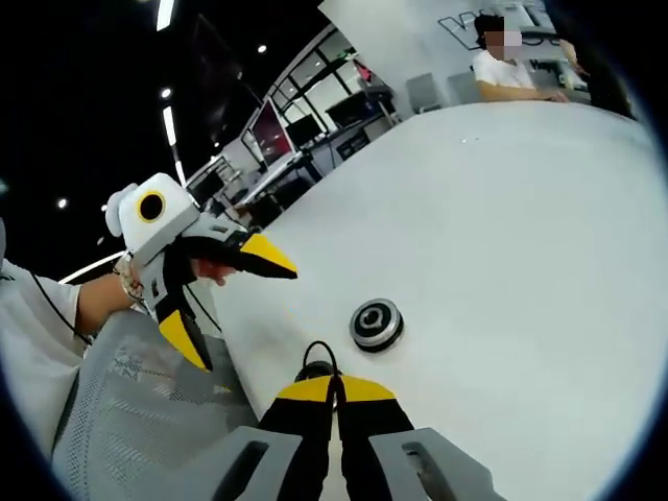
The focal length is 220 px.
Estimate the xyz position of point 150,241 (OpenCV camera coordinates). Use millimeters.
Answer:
(-162, -23, 142)

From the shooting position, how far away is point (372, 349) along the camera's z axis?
161 millimetres

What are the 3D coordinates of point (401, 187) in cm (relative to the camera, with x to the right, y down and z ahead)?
(10.9, -13.6, 34.3)

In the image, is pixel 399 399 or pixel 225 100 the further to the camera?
pixel 225 100

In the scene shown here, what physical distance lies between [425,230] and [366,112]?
8.577ft

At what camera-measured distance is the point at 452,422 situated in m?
0.095

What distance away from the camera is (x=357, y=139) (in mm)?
1973

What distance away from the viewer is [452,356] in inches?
4.98

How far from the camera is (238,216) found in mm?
3846

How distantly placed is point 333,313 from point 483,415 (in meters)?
0.166

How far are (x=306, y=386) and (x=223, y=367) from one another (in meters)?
0.251

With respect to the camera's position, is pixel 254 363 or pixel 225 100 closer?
pixel 254 363

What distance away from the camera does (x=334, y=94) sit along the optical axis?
2911mm

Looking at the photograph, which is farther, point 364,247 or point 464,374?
point 364,247

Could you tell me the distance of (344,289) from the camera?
0.237 meters

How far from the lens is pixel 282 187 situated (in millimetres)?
2606
